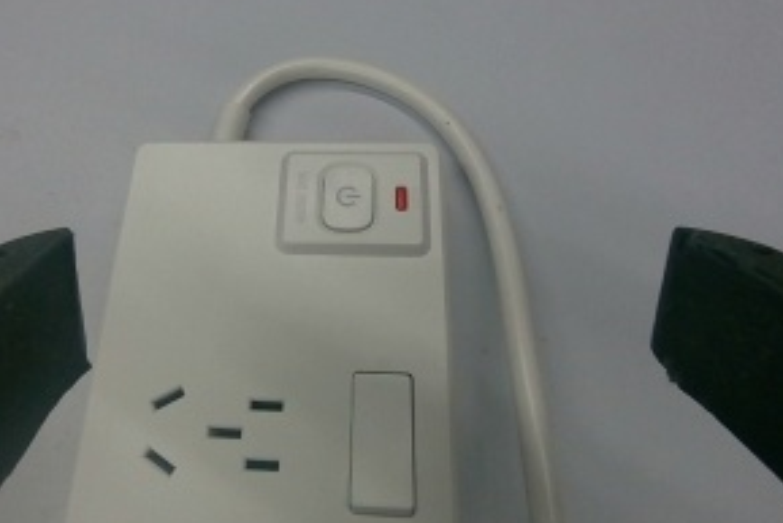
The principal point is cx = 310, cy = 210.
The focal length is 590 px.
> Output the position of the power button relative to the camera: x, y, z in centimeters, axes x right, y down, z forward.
(1.0, -0.2, 15.0)
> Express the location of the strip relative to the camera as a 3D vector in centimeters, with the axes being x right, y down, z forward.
(-0.7, 3.5, 13.7)
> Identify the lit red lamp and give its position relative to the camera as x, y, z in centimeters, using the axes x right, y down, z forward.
(2.3, -0.3, 14.9)
